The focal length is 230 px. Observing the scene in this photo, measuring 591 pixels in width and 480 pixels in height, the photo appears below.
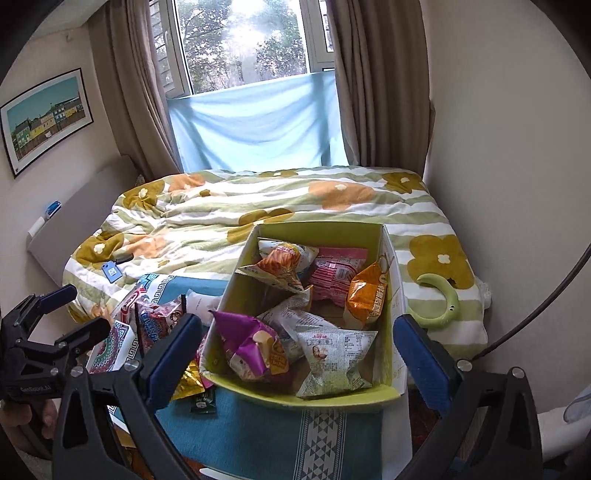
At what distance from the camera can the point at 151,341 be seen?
34.3 cm

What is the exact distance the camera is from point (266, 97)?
1181 millimetres

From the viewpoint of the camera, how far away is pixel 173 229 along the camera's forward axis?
1023 millimetres

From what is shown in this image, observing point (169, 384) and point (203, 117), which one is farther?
point (203, 117)

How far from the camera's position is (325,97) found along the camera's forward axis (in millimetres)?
1153

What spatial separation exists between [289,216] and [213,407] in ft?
2.486

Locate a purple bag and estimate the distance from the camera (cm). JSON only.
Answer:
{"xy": [251, 347], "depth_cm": 24.8}

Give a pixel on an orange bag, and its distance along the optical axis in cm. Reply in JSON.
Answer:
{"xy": [365, 295], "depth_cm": 31.8}

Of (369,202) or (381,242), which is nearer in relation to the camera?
(381,242)

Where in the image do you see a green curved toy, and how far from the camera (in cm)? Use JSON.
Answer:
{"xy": [452, 299], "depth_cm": 51.7}

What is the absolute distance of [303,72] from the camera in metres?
1.082

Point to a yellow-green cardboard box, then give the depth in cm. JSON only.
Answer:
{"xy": [388, 395], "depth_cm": 19.3}

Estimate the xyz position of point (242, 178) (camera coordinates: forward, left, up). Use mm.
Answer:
(1224, 314, 420)

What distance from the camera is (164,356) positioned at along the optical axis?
0.232 feet

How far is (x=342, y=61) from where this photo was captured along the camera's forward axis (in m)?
0.843

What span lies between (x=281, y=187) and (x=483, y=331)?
1034 millimetres

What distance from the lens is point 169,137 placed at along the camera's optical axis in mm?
1264

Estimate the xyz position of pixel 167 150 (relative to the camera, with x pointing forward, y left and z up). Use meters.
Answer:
(1.272, 0.900, 0.705)

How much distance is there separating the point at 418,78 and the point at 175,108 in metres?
1.580

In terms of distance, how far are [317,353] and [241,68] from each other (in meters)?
1.565

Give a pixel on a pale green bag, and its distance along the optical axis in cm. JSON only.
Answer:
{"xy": [332, 358], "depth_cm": 26.0}

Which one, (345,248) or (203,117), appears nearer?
(345,248)
